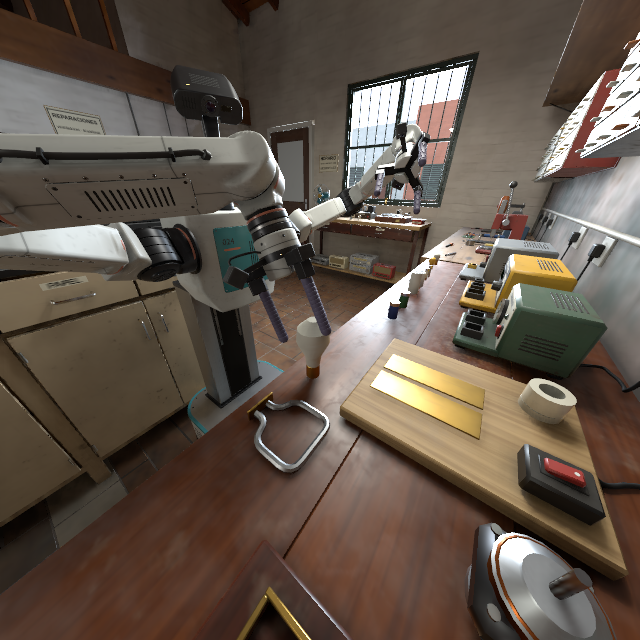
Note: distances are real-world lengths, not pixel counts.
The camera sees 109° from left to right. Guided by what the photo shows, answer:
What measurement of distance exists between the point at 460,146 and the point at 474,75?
54.8 cm

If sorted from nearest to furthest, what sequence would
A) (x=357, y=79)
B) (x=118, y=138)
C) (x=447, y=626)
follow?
(x=447, y=626) < (x=118, y=138) < (x=357, y=79)

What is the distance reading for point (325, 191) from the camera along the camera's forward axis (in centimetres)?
324.8

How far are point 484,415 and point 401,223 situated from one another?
2747mm

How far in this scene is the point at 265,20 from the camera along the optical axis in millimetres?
3059

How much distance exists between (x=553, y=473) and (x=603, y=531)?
5.7cm

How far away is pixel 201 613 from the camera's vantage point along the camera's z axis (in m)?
0.189

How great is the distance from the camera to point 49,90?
7.270 feet

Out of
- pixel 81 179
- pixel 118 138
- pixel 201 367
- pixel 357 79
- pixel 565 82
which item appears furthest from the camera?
pixel 357 79

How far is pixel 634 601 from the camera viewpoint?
19.9 cm

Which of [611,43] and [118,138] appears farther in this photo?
[611,43]

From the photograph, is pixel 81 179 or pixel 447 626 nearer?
pixel 447 626

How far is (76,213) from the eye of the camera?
25.5 centimetres

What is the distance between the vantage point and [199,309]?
0.866 metres

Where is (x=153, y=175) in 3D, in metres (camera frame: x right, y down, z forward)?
(-0.186, -0.161, 0.253)

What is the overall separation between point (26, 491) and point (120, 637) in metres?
1.184

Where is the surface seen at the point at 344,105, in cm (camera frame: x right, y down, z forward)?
(31.4, -275.0, 290.1)

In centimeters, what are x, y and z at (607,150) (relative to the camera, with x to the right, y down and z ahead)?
(74.4, -43.8, 58.5)

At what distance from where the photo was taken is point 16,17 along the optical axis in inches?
76.22

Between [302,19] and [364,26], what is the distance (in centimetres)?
91.8

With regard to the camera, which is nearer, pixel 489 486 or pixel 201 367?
pixel 489 486

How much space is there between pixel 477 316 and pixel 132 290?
3.918 ft

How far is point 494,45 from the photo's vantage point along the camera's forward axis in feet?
6.649
